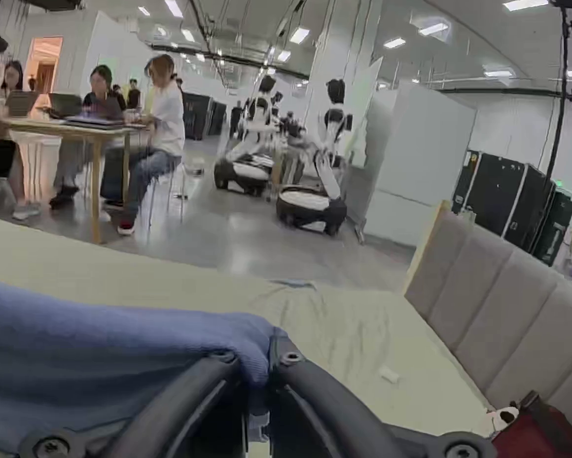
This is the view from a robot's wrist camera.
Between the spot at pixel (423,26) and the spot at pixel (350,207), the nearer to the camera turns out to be the spot at pixel (350,207).
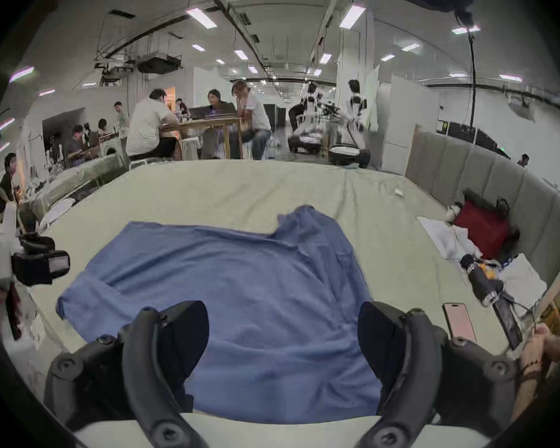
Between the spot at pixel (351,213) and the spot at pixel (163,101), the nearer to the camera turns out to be the spot at pixel (351,213).
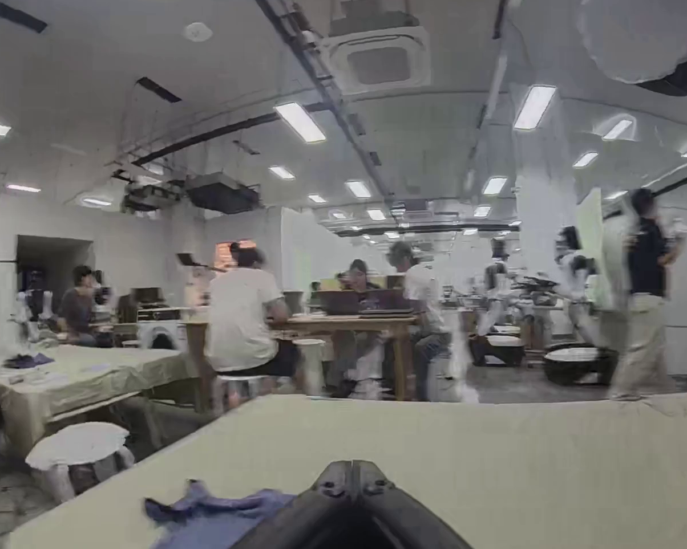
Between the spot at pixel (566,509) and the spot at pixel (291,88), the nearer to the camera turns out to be the spot at pixel (566,509).
